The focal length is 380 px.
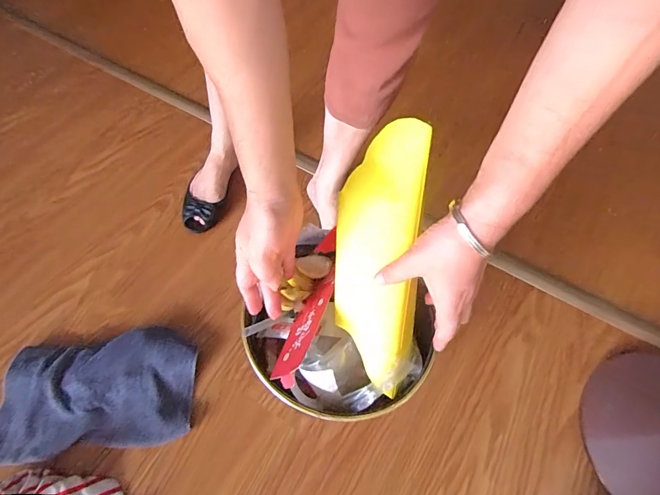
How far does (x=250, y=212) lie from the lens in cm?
33.1

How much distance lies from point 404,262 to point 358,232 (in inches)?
3.06

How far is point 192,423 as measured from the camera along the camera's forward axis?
0.55 meters

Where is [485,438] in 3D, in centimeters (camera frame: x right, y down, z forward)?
(23.0, 28.6, 58.9)

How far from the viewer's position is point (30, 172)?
781mm

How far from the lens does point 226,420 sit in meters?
0.56

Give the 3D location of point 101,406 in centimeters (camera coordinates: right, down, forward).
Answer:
(-33.9, 23.5, 53.0)

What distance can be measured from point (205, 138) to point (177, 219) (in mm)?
241

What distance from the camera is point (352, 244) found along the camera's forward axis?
0.40 meters

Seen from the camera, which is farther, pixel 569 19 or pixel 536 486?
pixel 536 486

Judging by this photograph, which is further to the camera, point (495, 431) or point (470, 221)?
point (495, 431)

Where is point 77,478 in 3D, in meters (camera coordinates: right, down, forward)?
(-0.348, 0.319, 0.490)

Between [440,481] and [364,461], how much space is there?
0.358 ft

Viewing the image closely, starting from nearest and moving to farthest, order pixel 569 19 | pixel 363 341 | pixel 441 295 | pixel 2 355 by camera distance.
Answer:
pixel 569 19, pixel 441 295, pixel 363 341, pixel 2 355

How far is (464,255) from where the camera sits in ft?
0.99

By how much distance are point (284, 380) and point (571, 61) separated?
0.34 meters

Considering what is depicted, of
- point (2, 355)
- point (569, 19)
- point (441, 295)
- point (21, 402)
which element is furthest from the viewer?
point (2, 355)

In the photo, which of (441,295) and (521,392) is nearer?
(441,295)

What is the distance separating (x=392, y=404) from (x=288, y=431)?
9.60 inches

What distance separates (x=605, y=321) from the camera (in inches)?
27.06

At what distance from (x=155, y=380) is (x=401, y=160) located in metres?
0.48

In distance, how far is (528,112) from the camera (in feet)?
0.91

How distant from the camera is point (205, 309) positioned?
0.65 m
